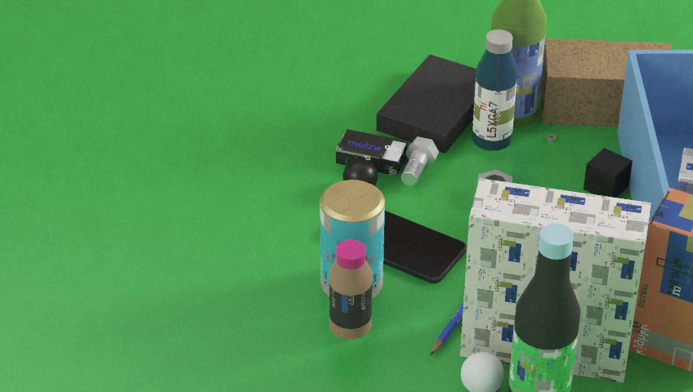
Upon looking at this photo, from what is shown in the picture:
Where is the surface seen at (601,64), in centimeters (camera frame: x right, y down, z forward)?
(30.1, -15.6, 195.2)

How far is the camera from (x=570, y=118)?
196.8 centimetres

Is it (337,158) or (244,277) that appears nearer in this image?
(244,277)

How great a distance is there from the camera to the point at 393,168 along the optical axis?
1894 mm

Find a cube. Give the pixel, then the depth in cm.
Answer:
(607, 174), 184.6 cm

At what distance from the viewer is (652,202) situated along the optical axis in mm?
1748

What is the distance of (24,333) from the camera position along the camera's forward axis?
1701mm

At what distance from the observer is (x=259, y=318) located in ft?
5.64

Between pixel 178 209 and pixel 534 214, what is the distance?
1.545 feet

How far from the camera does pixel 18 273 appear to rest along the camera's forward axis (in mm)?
1771

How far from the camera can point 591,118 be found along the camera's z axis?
1.97m

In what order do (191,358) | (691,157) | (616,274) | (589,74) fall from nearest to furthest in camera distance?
(616,274) < (191,358) < (691,157) < (589,74)

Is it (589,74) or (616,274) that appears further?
(589,74)

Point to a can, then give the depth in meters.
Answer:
(352,221), 1.657 meters

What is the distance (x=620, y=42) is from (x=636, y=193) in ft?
0.77

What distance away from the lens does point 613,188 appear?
1.85 meters

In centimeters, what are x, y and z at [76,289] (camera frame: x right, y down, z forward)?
(-28.7, 9.9, 175.2)

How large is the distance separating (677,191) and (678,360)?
0.18m

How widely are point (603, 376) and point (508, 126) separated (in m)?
0.39
